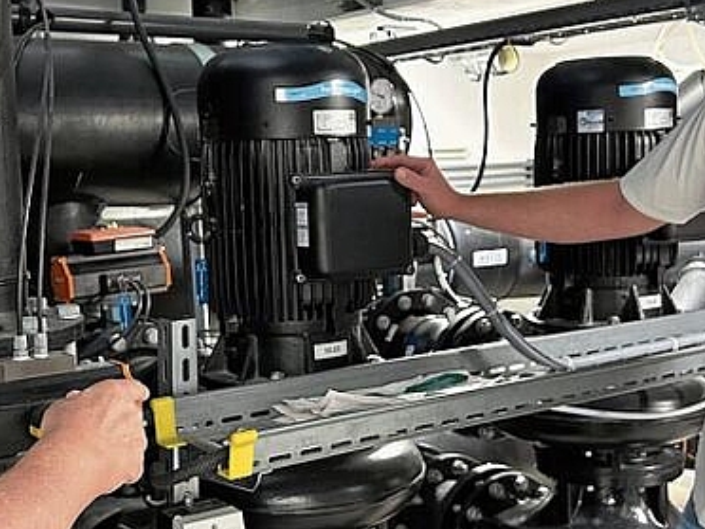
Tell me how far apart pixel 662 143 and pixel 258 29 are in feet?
3.44

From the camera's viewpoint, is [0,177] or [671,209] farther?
[671,209]

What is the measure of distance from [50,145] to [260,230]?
348 millimetres

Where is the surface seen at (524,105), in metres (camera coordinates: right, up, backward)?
(0.87, 0.81, -5.33)

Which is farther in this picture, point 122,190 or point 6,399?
point 122,190

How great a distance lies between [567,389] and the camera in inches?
62.9

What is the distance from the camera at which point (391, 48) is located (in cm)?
290

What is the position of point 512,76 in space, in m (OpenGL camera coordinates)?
(0.77, 0.91, -5.08)

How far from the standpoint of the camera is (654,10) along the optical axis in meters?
2.12

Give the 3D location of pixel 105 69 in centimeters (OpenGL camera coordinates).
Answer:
(-44, 34, -183)

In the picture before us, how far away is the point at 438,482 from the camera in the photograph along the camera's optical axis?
2.11 m

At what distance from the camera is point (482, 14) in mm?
3101

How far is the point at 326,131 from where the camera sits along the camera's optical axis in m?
1.55

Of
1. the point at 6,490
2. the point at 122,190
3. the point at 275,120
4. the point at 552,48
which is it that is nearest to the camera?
the point at 6,490

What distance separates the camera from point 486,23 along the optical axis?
8.16ft

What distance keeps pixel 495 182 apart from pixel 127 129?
10.4 feet

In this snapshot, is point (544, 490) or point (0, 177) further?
point (544, 490)

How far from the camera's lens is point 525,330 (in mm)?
2008

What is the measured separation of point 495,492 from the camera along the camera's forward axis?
2083 millimetres

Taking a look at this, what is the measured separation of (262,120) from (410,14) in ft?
5.21

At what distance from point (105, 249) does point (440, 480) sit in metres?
0.89

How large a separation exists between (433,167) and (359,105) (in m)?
0.15

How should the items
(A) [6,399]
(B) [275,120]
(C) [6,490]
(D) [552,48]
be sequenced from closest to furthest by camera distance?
1. (C) [6,490]
2. (A) [6,399]
3. (B) [275,120]
4. (D) [552,48]
